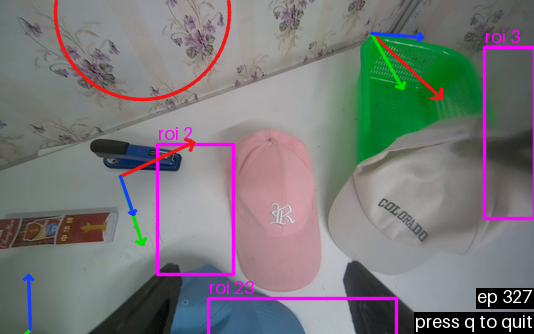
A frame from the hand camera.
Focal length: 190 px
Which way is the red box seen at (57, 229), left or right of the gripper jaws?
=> Left, I think.
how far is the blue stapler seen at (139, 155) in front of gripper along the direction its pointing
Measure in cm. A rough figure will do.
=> About 27 centimetres along the axis.
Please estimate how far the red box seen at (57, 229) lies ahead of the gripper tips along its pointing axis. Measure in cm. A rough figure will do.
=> 19 centimetres forward.
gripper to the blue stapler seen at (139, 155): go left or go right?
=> Left, judging by the image.
